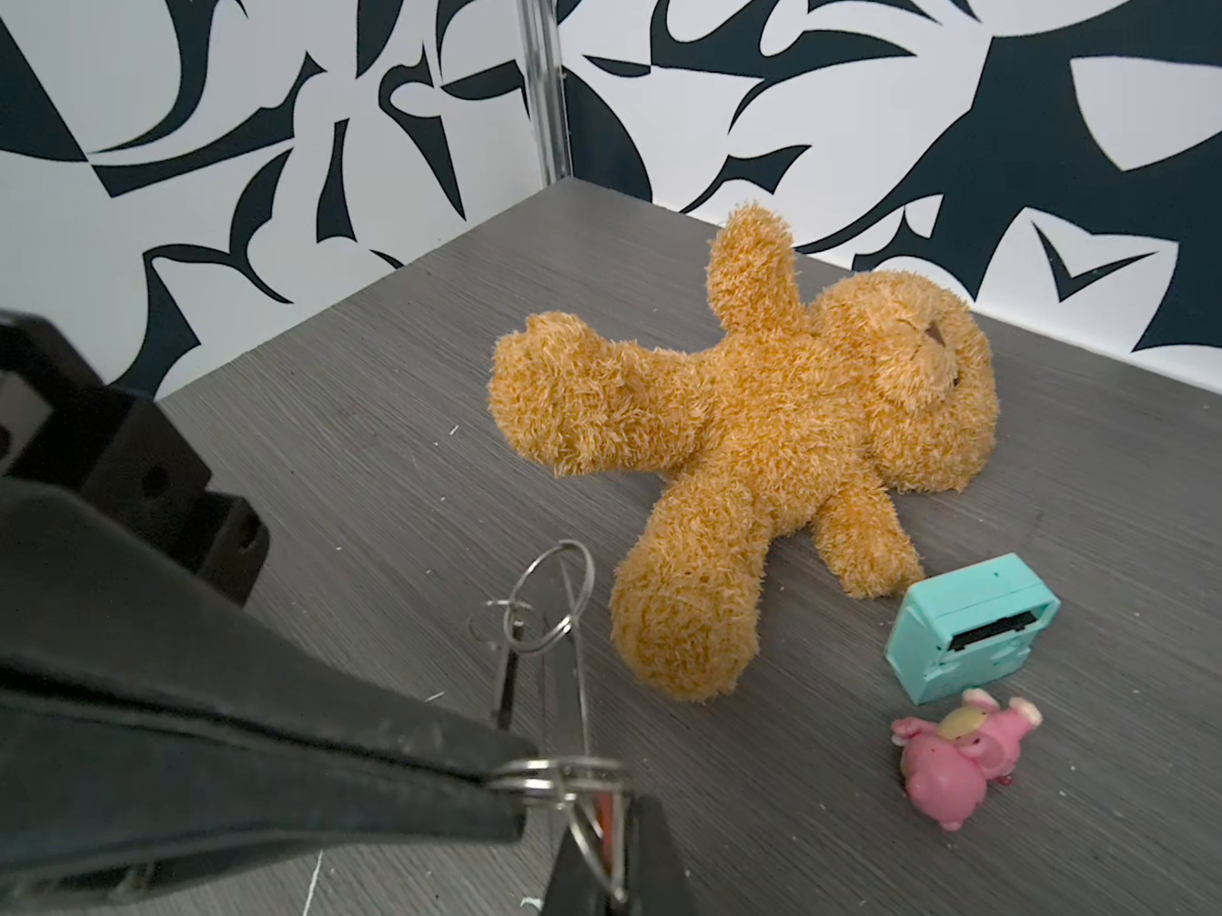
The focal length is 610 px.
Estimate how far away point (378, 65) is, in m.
0.625
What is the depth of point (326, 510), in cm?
43.2
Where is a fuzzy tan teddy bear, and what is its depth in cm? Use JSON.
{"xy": [834, 403], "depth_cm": 35.2}
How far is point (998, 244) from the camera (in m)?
0.526
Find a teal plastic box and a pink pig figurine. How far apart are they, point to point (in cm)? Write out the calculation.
Teal plastic box: at (974, 616), depth ≈ 27.5 cm
Pink pig figurine: at (962, 752), depth ≈ 26.1 cm
Gap in the image plane ≈ 5.3 cm
Depth gap = 27.5 - 26.1 = 1.4 cm
Total distance = √(gap in the image plane² + depth gap²) = √(5.3² + 1.4²) = 5.5 cm
